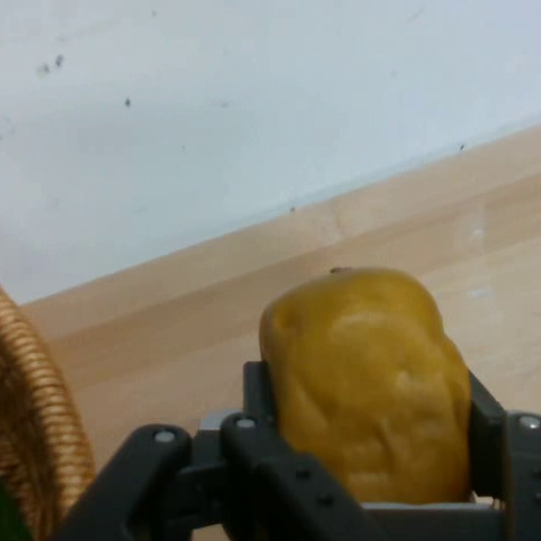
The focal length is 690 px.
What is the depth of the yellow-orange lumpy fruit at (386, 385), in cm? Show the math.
Actual size ≈ 4.3 cm
Edges: (272, 385), (469, 385)
Size in pixels = 469 - 272 = 197 px
Distance = focal length · actual size / size in pixels = 690 · 4.3 / 197 = 15.1 cm
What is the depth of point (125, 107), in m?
0.325
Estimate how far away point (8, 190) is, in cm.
32.0
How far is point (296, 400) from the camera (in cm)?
15.0
